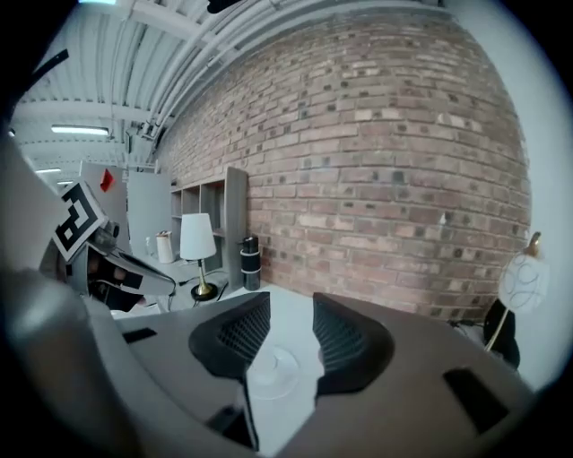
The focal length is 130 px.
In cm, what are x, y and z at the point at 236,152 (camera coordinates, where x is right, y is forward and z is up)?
(-29.6, 71.2, 44.7)

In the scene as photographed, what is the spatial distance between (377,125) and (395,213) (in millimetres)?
320

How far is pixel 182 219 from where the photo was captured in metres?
0.479

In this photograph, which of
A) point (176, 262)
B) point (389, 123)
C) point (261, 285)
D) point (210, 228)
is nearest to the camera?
point (389, 123)

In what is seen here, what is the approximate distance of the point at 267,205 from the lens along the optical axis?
0.635m

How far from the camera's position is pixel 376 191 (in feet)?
1.298

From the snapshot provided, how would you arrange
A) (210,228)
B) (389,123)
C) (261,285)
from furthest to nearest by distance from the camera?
1. (261,285)
2. (210,228)
3. (389,123)

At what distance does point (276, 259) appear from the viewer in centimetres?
64.4

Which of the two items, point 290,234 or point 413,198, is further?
point 290,234

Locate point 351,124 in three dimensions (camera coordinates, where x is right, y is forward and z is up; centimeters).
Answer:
(23.9, 39.7, 38.9)

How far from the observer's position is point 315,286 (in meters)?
0.552

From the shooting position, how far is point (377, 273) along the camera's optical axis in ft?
1.370

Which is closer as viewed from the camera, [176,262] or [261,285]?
[261,285]

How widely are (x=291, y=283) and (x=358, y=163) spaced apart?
0.573 metres

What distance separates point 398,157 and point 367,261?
376 millimetres

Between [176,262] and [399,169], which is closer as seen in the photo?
[399,169]

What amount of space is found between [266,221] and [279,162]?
0.281 meters

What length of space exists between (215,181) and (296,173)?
0.408m

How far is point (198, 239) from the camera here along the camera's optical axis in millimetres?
490

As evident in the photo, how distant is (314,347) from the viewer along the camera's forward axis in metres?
0.325

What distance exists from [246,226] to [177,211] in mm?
823

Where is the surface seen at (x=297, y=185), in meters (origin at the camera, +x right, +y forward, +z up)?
(0.044, 0.543, 0.178)

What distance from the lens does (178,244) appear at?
42.20 inches
